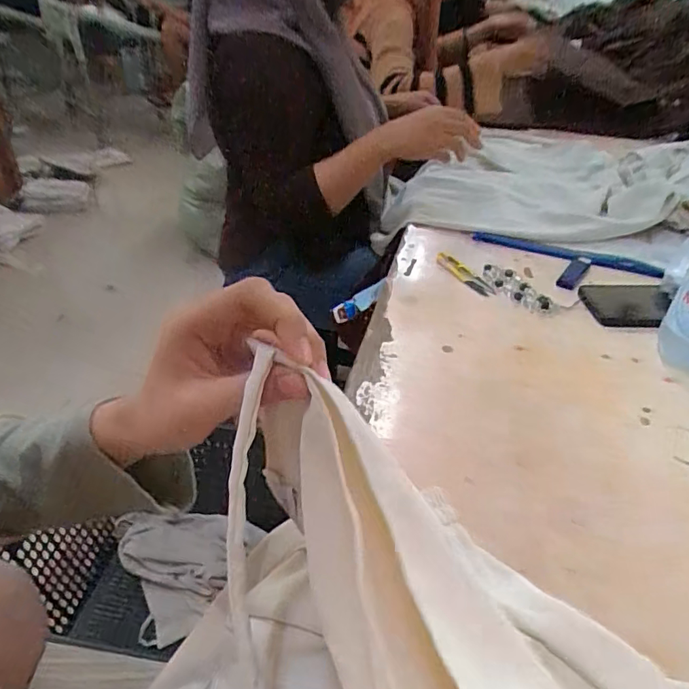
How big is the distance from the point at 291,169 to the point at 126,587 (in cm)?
87.6

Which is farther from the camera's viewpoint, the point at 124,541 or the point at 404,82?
the point at 124,541

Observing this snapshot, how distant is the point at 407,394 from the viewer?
0.476 metres

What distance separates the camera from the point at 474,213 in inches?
30.17

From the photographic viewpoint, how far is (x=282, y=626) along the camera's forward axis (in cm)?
28.5

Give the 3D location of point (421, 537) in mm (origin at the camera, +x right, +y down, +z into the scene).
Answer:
(33, 82, 215)

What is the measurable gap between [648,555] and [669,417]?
0.152m

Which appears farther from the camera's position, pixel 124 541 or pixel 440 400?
pixel 124 541

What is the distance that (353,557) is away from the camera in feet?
0.676

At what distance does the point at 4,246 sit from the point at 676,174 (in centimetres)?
240.2

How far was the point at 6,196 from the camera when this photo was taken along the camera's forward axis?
2.341 meters

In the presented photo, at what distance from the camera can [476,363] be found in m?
0.516

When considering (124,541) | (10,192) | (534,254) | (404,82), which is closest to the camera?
(534,254)

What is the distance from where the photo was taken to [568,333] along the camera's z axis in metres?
0.548

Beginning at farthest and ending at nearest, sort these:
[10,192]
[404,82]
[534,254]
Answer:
1. [10,192]
2. [404,82]
3. [534,254]

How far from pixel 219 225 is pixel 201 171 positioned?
21.3 cm

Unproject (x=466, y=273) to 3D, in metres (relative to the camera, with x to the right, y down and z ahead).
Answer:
(0.155, -0.091, 0.647)

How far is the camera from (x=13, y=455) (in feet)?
1.005

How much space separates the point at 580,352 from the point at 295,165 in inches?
20.98

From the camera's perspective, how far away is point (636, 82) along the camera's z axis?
4.057ft

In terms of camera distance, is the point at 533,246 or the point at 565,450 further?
the point at 533,246

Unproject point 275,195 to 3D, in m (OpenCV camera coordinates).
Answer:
(-0.125, -0.273, 0.932)

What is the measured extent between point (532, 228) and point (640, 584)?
508 mm
